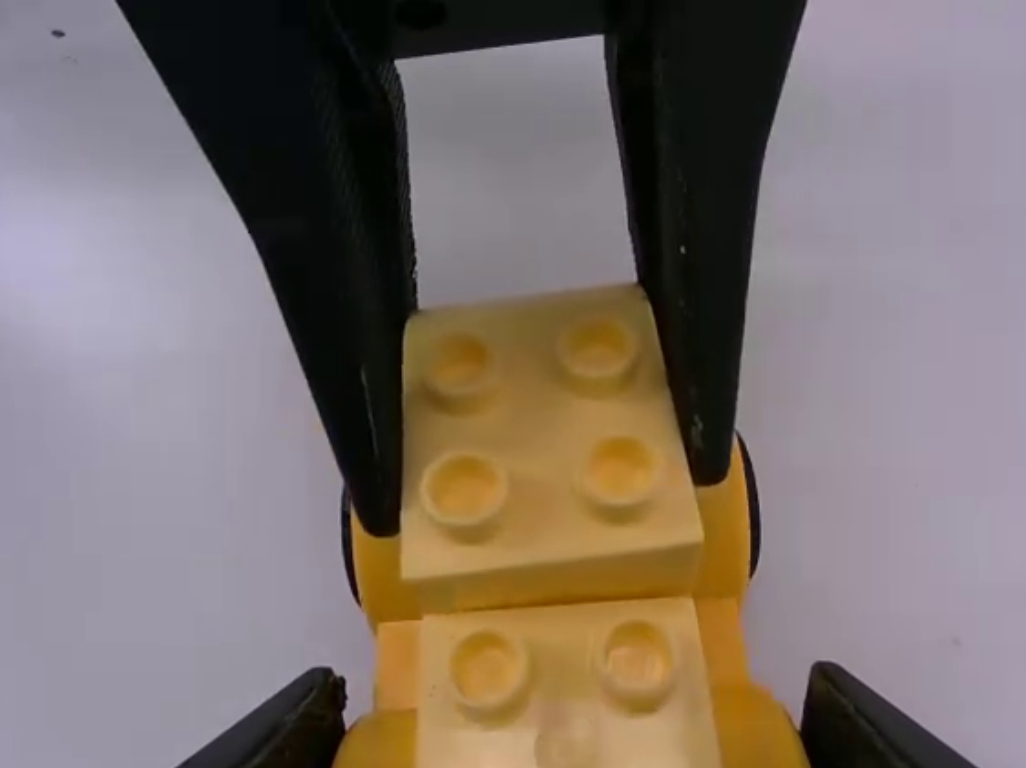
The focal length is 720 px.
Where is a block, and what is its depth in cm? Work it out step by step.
Pixel: (566, 748)
Opposite edges: (417, 736), (716, 736)
Size in the image = 716 - 417 = 299 px
Physical size ~ 3.1 cm
Distance = focal length * physical size / size in the image = 720 * 3.1 / 299 = 7.5 cm
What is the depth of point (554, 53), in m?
0.263
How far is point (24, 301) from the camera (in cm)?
18.4
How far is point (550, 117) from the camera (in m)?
0.234
